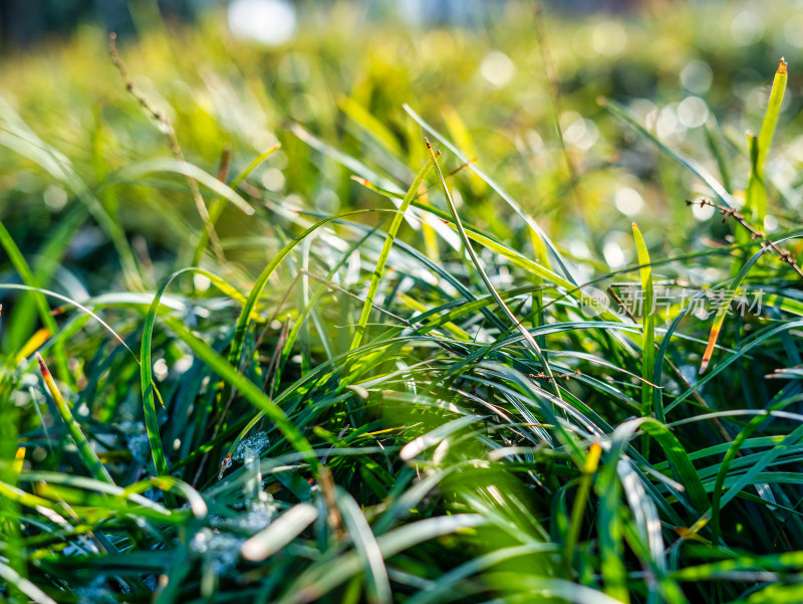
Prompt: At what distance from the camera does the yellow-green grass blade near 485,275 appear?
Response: 9.3 inches

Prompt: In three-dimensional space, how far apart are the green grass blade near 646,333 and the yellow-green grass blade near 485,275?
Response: 2.1 inches

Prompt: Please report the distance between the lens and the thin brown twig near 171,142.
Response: 13.8 inches

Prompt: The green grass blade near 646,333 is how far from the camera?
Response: 9.9 inches

